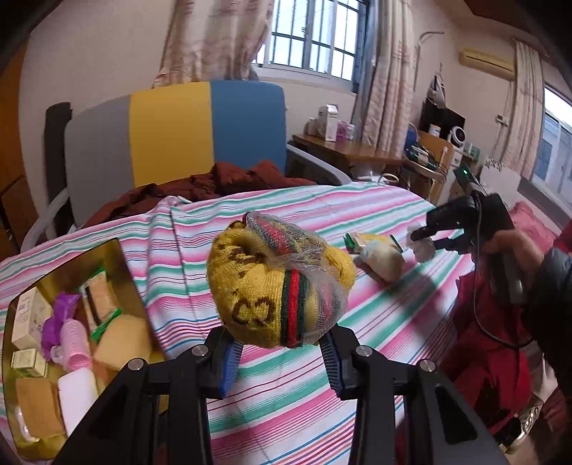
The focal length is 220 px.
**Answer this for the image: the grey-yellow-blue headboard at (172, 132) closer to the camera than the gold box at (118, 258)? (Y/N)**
N

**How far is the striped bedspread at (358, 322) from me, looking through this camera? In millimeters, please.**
267 millimetres

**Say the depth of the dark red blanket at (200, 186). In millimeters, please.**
770 millimetres

